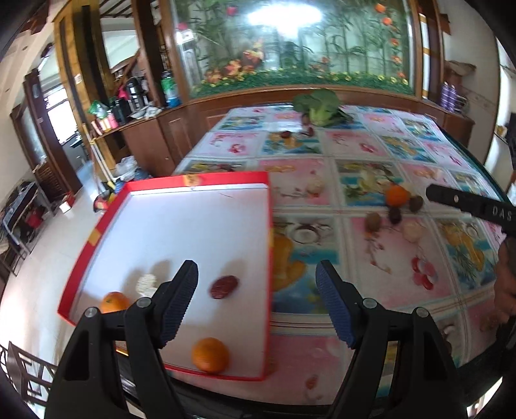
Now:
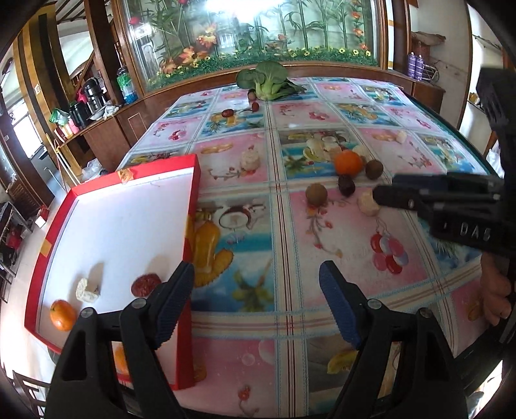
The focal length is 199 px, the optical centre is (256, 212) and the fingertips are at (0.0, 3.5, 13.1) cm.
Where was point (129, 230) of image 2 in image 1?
[200, 233]
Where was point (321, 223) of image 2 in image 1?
[375, 245]
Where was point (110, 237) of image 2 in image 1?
[177, 237]
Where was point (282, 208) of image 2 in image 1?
[345, 230]
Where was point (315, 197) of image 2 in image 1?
[373, 224]
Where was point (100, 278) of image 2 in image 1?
[165, 276]
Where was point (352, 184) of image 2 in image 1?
[399, 215]
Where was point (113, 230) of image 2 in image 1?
[179, 231]
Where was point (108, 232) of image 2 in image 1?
[174, 232]
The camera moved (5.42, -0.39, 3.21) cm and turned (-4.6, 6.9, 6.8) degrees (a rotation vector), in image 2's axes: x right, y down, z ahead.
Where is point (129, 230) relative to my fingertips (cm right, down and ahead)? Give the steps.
Same point in image 1: (200, 233)
Lens distortion: too large to triangulate
Depth by eye ≈ 20.4 cm
Right of the camera ≈ -15.2 cm
Down from the camera ≈ 2.1 cm
From the fingertips = (right, down, depth) - fingertips = (-15.2, 2.1, 20.4) - (0.0, 3.5, 13.1) = (-15.2, -1.4, 7.3) cm
Between the fingers? no
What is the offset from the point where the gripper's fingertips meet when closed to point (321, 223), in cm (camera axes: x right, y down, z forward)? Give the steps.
Same point in image 1: (375, 245)
Lens distortion: too large to triangulate
Depth by eye ≈ 18.6 cm
Right of the camera ≈ 6.4 cm
Down from the camera ≈ 1.1 cm
From the fingertips = (right, down, depth) - fingertips = (6.4, 1.1, 18.6) - (0.0, 3.5, 13.1) = (6.4, -2.4, 5.5) cm
Between the fingers? no
